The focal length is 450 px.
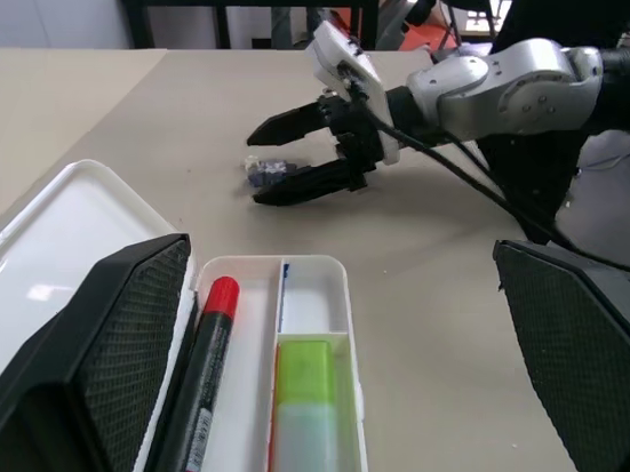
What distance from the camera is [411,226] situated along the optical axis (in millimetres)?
320

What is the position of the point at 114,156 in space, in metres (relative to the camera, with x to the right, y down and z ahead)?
(-0.190, -0.076, 0.422)

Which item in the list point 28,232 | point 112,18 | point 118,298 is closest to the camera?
point 118,298

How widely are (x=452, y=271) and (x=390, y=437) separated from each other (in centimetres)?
11.7

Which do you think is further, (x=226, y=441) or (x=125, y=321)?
(x=226, y=441)

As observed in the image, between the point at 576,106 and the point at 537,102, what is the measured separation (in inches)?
1.10

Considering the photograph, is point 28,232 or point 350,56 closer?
point 28,232

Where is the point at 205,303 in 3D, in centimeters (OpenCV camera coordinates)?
(-6.0, 3.7, 24.6)

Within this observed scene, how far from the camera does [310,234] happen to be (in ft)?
1.02

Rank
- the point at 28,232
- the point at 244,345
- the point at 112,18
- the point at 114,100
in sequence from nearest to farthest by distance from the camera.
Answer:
1. the point at 28,232
2. the point at 244,345
3. the point at 114,100
4. the point at 112,18

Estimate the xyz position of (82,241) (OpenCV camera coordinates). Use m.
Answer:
(-0.106, 0.003, 0.203)

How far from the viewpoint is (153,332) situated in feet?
0.26

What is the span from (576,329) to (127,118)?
52.0 cm

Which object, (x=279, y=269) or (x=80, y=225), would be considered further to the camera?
(x=279, y=269)

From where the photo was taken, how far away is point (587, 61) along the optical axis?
11.35 inches

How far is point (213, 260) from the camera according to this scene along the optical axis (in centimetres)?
26.3

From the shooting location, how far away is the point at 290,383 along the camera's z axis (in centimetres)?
19.9

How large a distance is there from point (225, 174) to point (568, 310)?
1.108 feet

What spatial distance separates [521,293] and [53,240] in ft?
0.60

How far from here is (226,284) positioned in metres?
0.24

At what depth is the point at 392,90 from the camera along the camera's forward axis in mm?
322

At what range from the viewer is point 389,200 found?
1.137 feet

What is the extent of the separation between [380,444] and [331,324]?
0.07 metres
